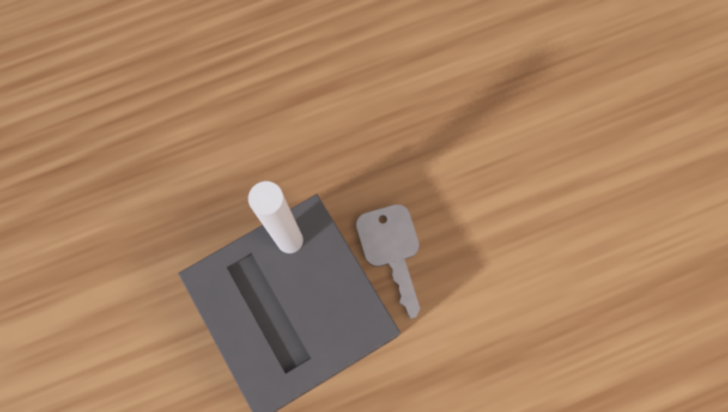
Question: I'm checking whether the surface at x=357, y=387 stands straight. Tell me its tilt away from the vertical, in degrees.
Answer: Approximately 90°.

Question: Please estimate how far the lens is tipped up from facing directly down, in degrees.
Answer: Approximately 14°.

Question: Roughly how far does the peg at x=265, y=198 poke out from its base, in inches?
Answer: Approximately 2.6 inches.

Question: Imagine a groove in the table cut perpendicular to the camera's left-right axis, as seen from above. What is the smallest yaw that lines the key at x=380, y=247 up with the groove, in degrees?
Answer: Approximately 16°.

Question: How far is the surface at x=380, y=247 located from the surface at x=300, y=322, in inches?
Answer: Approximately 2.4 inches.

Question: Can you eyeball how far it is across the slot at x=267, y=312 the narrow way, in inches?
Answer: Approximately 0.4 inches.

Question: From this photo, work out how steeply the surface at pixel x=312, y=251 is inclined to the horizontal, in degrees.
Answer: Approximately 0°.

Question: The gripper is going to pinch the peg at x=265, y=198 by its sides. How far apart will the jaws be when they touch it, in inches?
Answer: Approximately 0.4 inches.

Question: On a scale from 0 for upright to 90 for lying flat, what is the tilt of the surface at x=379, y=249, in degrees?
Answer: Approximately 90°.

